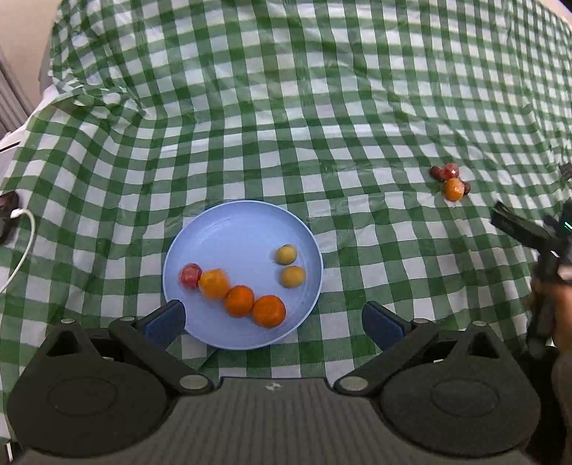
Looking through the camera, the green checked cloth seen at (320, 101) is about 50 cm away.
Of the two, the red fruit seen at (190, 275) and the orange seen at (454, 189), the one nearest the camera is the red fruit.
The z-distance from the camera to the light blue plate seen at (243, 227) is 37 cm.
The camera's distance to the spot at (283, 220) is greater than its distance to the spot at (215, 411) by 32 cm.
The spot at (45, 280) lies at roughly 23 cm from the camera.
The camera's distance to the spot at (62, 169) is greater than its distance to the spot at (387, 390) by 25 cm.
The distance of the spot at (283, 220) from the orange seen at (454, 189) is about 30 cm.
